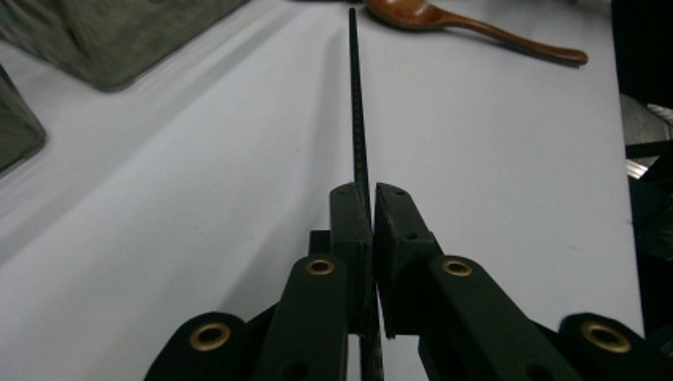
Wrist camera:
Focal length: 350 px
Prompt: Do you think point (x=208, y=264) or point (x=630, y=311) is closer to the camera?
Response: Point (x=208, y=264).

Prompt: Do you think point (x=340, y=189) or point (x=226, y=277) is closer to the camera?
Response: Point (x=340, y=189).

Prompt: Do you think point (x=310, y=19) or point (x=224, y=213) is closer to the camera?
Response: Point (x=224, y=213).

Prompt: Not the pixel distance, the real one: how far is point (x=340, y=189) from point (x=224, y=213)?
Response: It comes to 6.0 cm.

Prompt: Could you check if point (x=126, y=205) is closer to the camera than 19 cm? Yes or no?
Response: yes

